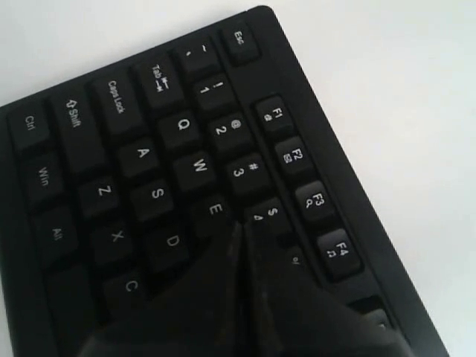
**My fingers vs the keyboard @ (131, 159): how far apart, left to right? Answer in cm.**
4 to the left

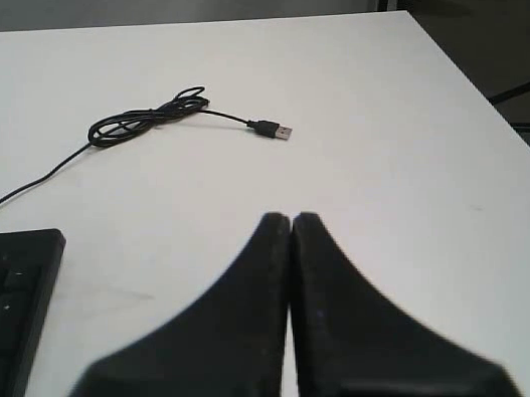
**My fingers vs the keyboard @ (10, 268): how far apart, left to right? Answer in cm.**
17 to the left

